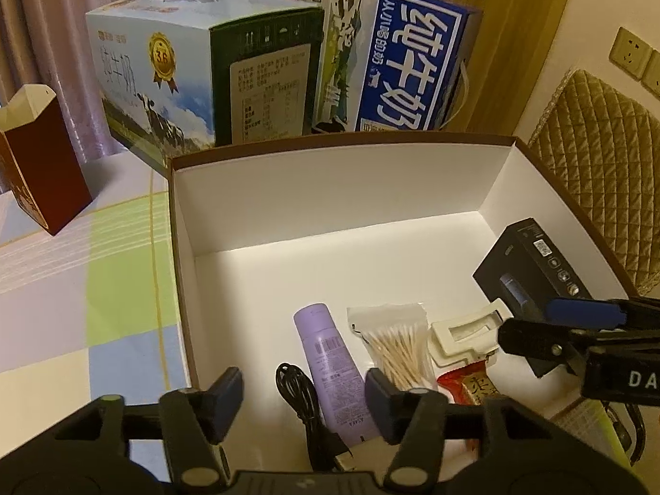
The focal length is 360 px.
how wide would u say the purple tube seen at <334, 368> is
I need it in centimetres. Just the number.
3.5
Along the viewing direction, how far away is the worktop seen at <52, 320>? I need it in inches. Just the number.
10.9
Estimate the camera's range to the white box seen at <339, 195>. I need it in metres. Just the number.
0.317
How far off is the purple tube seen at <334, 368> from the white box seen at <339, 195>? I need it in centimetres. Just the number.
15.4
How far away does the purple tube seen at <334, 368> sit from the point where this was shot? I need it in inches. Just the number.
10.3
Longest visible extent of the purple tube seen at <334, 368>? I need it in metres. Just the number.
0.113
